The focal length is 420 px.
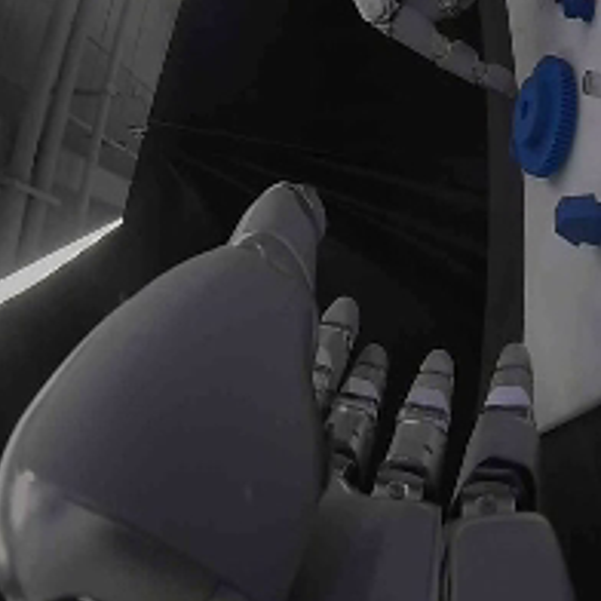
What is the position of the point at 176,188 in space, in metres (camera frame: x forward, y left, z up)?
(1.222, 0.376, 0.270)

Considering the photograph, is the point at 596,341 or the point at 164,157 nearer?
the point at 596,341

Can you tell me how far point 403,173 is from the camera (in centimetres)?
110.8

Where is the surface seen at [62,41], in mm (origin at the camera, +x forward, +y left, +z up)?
(1659, 1144, 1001)

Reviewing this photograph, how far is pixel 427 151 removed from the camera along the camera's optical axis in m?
1.107

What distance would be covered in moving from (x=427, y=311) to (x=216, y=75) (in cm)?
85.2

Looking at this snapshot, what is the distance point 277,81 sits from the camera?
1.196 m

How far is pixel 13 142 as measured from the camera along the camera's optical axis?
5.613 feet

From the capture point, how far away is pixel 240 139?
47.70 inches

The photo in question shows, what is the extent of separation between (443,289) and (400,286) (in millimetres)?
103

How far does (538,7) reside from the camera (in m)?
0.220

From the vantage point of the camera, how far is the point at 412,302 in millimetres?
995

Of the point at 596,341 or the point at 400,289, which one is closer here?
the point at 596,341

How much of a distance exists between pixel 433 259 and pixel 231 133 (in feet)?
2.155

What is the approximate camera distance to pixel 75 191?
2.035 m

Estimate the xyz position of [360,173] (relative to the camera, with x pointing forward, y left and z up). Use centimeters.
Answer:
(113.1, -16.8, 27.3)

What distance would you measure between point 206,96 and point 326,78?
383mm

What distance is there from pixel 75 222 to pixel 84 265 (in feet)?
3.331

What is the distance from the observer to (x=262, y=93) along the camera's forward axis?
1.204 metres
